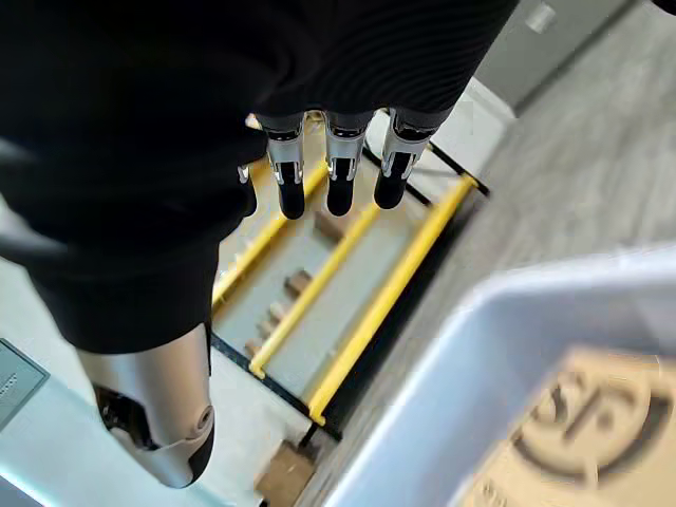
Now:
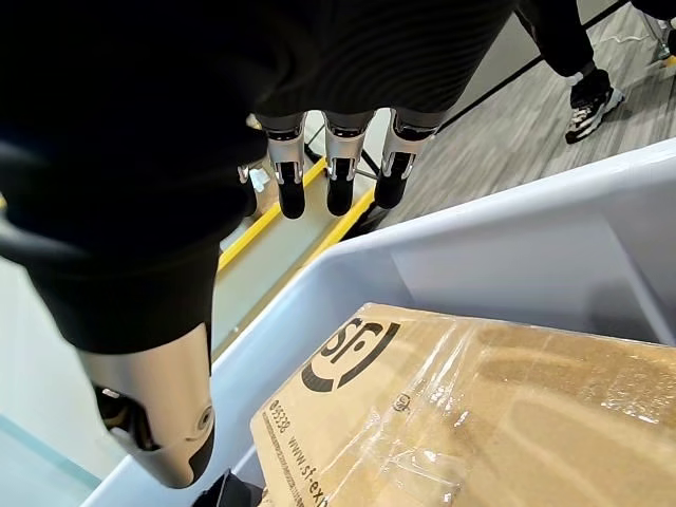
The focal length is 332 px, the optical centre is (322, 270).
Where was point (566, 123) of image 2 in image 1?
out of view
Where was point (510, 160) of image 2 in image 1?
[626, 126]
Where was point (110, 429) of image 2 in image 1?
on the gripper
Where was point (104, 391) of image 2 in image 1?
on the gripper
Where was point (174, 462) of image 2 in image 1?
on the gripper
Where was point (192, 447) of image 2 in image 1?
on the gripper
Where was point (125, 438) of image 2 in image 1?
on the gripper
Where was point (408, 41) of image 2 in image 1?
on the gripper
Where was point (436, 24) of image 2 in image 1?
on the gripper
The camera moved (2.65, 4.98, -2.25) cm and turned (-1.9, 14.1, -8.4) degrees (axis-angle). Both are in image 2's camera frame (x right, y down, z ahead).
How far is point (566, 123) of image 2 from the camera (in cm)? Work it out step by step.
Match in image 1: out of view, so can't triangulate
Depth ~ 115.8 cm
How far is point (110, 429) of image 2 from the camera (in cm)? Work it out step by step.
Match in image 1: it moves with the camera, so can't triangulate
Depth ~ 7.8 cm
